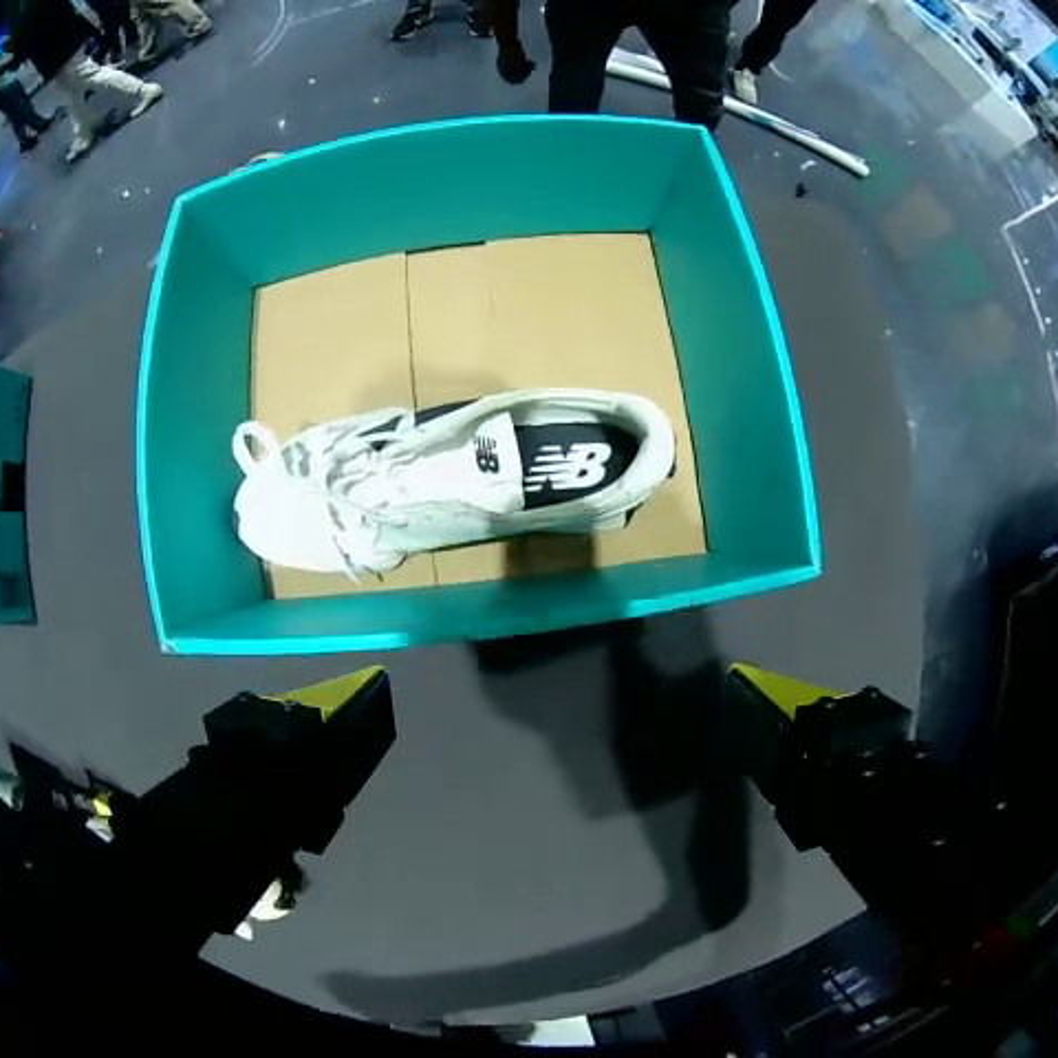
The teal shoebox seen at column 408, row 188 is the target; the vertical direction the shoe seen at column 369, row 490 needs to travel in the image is up.
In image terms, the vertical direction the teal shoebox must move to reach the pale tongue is down.
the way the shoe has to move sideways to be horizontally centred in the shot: right.
